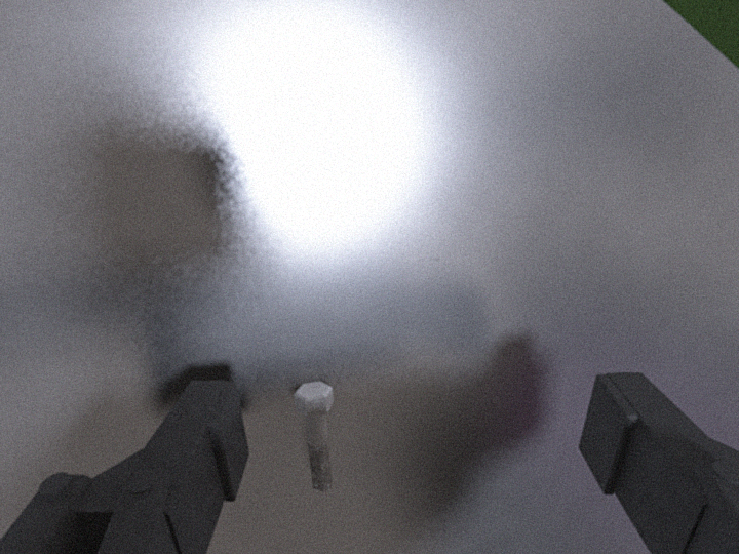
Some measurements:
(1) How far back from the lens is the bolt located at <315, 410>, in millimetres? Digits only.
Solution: 119
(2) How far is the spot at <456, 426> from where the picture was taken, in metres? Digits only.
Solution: 0.143
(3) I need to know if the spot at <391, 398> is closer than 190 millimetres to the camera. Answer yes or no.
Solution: yes
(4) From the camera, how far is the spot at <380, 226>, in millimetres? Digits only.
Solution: 121
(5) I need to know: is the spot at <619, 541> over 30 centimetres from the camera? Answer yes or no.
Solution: no
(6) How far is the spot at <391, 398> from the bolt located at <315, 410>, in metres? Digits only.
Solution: 0.027
